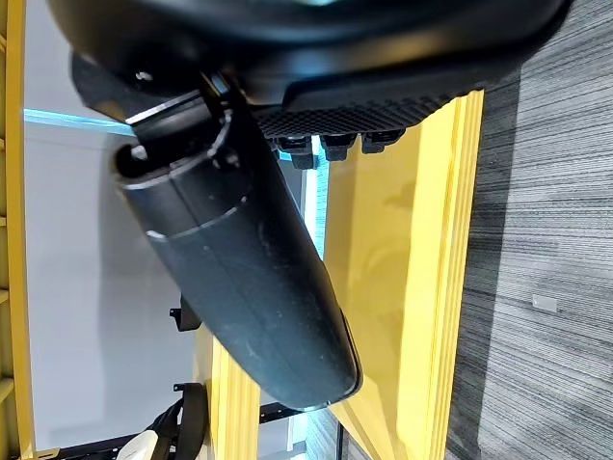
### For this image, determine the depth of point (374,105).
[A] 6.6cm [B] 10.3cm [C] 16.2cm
A

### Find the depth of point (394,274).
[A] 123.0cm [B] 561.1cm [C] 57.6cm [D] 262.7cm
C

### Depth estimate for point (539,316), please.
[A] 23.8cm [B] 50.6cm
B

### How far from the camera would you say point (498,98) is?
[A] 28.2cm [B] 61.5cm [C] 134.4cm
B

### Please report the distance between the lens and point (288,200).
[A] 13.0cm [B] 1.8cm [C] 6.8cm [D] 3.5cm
C

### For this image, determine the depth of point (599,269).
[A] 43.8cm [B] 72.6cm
A

